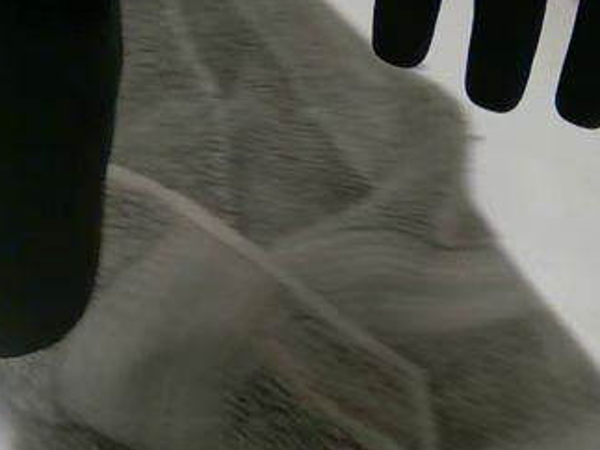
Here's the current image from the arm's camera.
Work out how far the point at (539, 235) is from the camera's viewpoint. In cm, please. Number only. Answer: 35
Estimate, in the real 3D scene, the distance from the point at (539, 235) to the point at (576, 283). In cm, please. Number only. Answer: 3
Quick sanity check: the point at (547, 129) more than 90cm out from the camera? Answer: no
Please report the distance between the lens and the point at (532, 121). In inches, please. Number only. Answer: 17
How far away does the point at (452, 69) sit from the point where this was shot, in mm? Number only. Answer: 438
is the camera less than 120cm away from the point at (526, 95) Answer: yes
